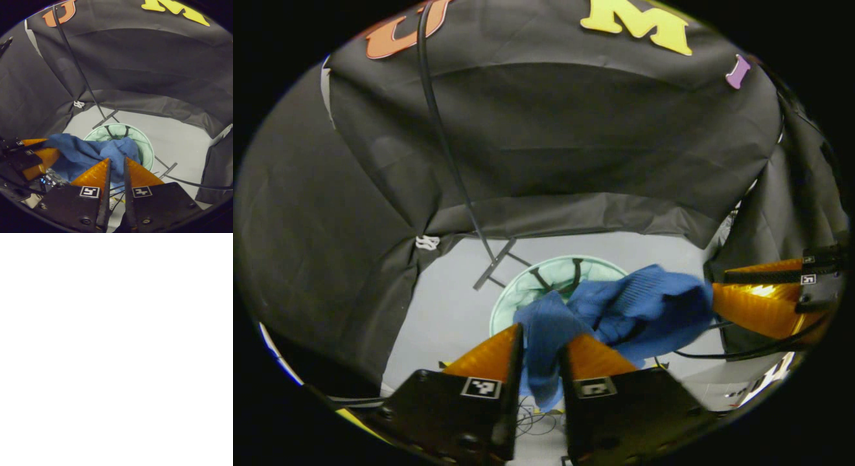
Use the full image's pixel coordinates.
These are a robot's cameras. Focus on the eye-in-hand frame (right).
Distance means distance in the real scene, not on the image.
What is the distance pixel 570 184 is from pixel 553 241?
356 mm

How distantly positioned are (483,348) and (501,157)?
1.905 feet

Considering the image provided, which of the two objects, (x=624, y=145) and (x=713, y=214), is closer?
(x=624, y=145)

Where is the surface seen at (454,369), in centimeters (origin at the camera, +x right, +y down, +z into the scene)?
(-4.6, 8.0, 7.7)

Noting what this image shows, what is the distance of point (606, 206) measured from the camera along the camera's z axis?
2.546 feet

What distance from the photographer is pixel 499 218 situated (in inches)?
31.55

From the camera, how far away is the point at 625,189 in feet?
2.28

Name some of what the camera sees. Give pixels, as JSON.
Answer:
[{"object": "green hamper", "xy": [515, 291]}, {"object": "blue sweater", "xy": [633, 310]}]

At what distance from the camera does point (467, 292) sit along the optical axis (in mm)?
826

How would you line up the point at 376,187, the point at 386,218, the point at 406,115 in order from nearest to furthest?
the point at 406,115 → the point at 376,187 → the point at 386,218

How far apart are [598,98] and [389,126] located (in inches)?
23.33

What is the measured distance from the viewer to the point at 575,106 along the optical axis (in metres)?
0.43

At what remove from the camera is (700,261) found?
2.666 feet

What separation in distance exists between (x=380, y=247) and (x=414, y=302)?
34.6 cm

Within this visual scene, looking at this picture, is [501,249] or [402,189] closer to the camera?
[402,189]

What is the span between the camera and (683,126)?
45.0 cm

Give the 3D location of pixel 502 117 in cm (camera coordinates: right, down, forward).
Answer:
(-10.6, -34.5, 45.7)

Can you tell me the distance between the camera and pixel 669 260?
2.741ft
